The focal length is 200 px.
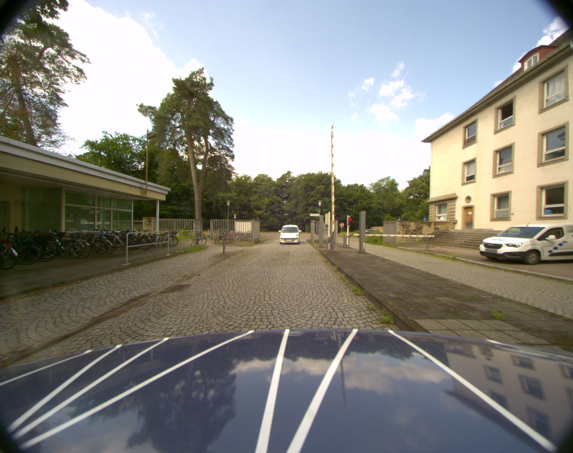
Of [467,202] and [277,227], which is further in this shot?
[277,227]

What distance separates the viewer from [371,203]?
219 feet

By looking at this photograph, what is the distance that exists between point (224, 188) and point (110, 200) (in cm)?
2358

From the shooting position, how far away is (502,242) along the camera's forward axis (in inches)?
367

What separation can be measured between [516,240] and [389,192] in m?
73.8

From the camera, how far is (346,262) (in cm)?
832

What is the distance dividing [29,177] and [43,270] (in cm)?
299

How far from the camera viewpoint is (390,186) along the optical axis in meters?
77.2

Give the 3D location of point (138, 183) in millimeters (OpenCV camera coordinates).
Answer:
(-7778, -2339, 10458)

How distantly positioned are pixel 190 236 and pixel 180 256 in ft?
36.6

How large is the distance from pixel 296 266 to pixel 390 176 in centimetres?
8414

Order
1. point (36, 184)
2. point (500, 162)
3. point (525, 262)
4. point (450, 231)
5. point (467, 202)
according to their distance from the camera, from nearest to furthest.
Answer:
1. point (36, 184)
2. point (525, 262)
3. point (500, 162)
4. point (467, 202)
5. point (450, 231)

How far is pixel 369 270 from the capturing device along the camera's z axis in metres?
6.74

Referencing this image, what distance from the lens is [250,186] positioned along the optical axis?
6499 centimetres

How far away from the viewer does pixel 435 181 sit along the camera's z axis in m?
23.0

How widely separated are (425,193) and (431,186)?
33.7 meters

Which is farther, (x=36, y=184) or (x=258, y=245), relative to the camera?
(x=258, y=245)

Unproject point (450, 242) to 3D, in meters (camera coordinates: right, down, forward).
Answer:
(13.55, 1.12, 16.78)

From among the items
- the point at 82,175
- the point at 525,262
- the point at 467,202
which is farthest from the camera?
the point at 467,202

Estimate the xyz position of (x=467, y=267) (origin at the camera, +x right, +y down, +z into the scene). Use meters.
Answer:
(8.34, 1.82, 9.33)

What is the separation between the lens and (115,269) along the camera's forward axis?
23.3 ft

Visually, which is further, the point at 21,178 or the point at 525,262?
the point at 525,262

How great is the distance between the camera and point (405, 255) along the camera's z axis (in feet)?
41.1
